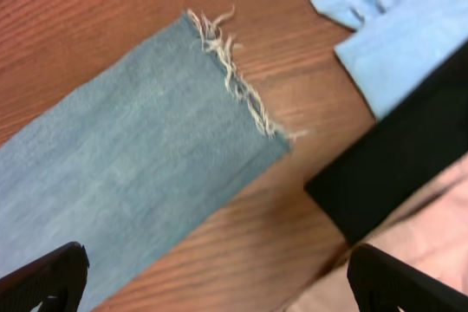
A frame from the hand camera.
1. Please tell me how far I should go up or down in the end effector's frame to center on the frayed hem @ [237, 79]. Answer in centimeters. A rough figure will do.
Up by 3 centimeters
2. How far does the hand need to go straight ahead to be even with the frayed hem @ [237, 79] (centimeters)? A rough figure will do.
17 centimeters
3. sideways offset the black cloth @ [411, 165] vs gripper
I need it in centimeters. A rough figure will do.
Right by 14 centimeters
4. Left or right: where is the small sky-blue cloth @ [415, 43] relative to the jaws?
Right
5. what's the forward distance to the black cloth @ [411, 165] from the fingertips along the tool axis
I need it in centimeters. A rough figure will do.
10 centimeters
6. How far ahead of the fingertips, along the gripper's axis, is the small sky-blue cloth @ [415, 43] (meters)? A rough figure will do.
0.13 meters
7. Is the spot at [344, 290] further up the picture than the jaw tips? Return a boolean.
False
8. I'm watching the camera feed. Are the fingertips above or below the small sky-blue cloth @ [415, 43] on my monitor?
Below
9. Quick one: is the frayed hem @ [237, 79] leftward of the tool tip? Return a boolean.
False
